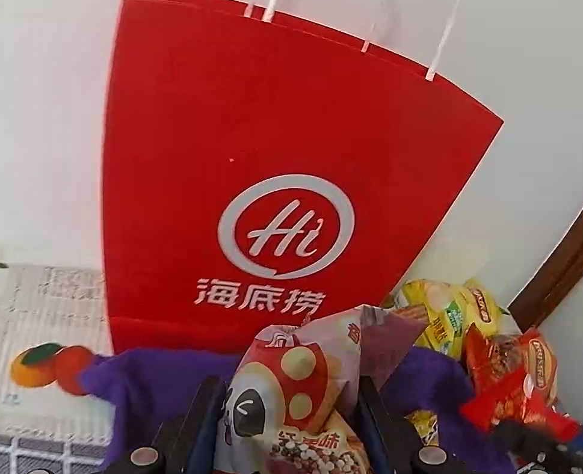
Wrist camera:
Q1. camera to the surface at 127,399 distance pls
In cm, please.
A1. 22.1 centimeters

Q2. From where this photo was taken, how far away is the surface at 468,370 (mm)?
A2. 360 millimeters

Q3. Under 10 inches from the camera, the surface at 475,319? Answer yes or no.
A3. No

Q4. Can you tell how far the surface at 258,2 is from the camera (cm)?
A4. 23.7 centimeters

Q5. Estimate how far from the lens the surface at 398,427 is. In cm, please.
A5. 8.0 centimeters

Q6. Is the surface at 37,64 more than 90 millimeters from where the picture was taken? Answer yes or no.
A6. Yes

